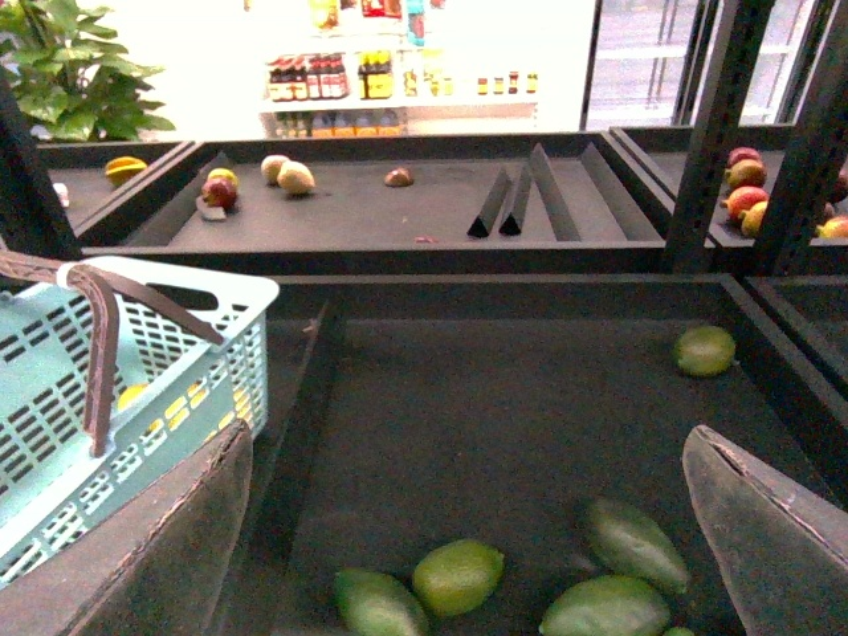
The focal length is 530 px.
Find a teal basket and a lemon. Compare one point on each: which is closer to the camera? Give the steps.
Teal basket: pixel (43, 338), depth: about 59.6 cm
Lemon: pixel (460, 573), depth: about 44.5 cm
Comparison: 44.5 < 59.6
Closer to the camera: lemon
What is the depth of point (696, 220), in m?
0.80
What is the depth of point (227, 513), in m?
0.09
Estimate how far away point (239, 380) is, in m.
0.55
